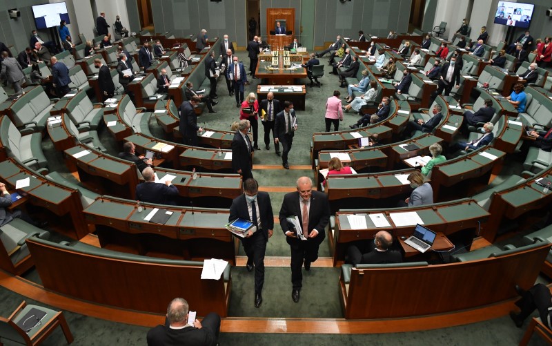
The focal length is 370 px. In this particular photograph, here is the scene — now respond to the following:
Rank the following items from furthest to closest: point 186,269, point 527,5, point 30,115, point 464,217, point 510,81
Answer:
point 527,5 → point 510,81 → point 30,115 → point 464,217 → point 186,269

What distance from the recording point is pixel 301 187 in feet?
13.3

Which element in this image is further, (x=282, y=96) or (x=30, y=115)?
(x=282, y=96)

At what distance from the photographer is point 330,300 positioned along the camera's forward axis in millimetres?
4609

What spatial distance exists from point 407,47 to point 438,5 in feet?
16.6

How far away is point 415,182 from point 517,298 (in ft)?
6.43

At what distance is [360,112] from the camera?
37.2ft

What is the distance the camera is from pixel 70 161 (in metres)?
7.46

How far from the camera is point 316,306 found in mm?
4527

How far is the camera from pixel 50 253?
163 inches

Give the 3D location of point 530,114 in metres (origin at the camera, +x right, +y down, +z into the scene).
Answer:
(6.49, -1.48, 9.41)

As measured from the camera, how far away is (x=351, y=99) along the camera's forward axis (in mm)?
11953

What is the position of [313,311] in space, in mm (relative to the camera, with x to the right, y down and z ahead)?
(455, 1677, 4461)

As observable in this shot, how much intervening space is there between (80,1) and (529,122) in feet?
59.7

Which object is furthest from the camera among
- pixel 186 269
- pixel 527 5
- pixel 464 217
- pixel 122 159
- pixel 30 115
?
pixel 527 5

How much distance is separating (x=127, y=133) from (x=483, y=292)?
23.6ft

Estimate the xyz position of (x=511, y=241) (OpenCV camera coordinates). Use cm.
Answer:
(365, 106, 571)

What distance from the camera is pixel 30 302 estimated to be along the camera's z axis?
14.4ft

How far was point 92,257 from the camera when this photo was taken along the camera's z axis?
3.94m

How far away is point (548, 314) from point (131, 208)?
16.6ft

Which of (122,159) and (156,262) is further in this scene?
(122,159)

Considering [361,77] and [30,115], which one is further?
[361,77]

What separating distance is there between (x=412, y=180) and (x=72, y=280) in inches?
188
